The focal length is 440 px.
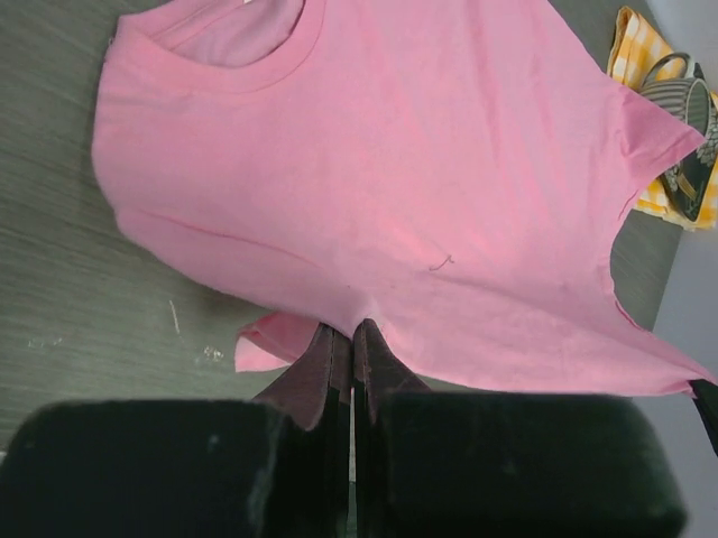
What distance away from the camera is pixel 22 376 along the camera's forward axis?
0.252 metres

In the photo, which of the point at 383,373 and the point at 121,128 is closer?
the point at 383,373

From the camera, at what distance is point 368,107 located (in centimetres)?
36.3

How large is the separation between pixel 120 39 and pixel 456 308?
13.42 inches

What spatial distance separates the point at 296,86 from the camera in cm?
32.5

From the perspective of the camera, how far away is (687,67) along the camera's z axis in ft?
1.840

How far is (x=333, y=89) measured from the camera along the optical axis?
0.342m

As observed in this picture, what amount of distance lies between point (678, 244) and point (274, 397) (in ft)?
3.059

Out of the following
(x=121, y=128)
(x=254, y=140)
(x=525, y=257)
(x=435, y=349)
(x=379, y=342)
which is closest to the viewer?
(x=379, y=342)

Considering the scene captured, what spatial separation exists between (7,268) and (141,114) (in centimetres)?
11.6

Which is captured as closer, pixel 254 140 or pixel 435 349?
pixel 254 140

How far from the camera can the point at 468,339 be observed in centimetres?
41.7

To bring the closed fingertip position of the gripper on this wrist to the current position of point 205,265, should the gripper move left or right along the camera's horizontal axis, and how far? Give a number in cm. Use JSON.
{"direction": "left", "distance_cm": 9.7}

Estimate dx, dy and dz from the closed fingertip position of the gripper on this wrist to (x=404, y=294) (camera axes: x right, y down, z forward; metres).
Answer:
(0.044, 0.003, 0.257)

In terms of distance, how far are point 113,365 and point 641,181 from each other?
67.9 centimetres

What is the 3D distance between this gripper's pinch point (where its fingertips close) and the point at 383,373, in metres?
0.058

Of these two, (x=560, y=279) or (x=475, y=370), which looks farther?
(x=560, y=279)

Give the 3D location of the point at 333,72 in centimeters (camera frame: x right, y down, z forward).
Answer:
(-2.0, -15.5, 34.0)

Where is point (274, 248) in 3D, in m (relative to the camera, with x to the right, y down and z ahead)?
(-0.064, -0.017, 0.328)

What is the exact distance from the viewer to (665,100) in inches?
21.96

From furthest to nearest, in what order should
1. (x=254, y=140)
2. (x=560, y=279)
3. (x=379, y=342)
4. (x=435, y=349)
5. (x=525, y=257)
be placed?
(x=560, y=279)
(x=525, y=257)
(x=435, y=349)
(x=254, y=140)
(x=379, y=342)

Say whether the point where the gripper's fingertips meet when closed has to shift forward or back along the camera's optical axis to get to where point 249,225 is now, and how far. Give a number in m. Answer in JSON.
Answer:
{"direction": "forward", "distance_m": 0.168}

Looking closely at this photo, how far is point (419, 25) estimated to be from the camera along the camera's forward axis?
0.382m

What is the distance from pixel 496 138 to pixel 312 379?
1.422 ft

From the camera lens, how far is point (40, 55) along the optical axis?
0.237m

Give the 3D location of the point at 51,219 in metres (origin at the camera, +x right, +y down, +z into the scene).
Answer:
(-0.177, -0.030, 0.250)

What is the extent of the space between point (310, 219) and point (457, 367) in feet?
0.596
